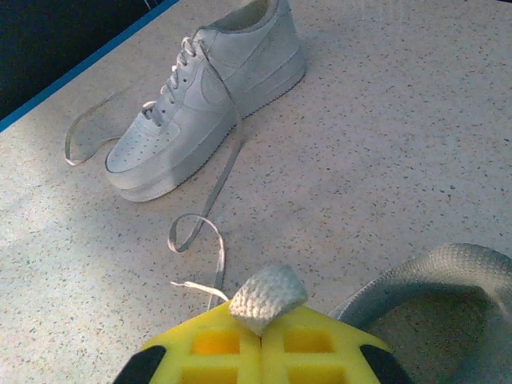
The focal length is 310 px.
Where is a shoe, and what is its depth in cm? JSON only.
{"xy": [242, 60], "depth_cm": 32.5}
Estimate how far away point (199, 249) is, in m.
0.31
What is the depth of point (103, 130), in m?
0.46
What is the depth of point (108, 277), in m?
0.33
